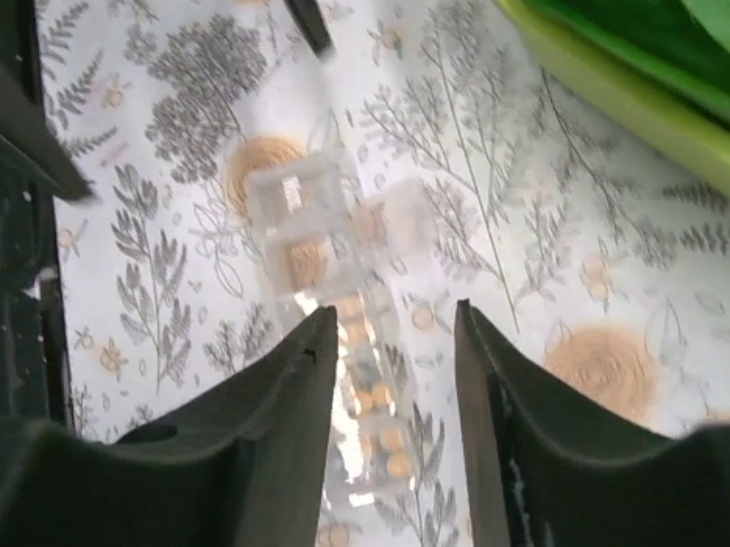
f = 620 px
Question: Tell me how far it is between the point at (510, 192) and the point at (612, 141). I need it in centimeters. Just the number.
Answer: 5.0

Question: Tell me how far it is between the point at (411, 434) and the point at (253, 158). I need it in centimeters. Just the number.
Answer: 14.5

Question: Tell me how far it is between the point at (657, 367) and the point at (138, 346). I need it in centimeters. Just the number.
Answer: 22.9

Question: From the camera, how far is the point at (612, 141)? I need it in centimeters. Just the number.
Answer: 26.0

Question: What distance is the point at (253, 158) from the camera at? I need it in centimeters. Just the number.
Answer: 29.0

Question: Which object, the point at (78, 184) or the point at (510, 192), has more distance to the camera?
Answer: point at (510, 192)

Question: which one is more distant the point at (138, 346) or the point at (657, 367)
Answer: point at (138, 346)

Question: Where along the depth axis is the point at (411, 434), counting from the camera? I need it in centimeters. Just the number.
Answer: 26.4

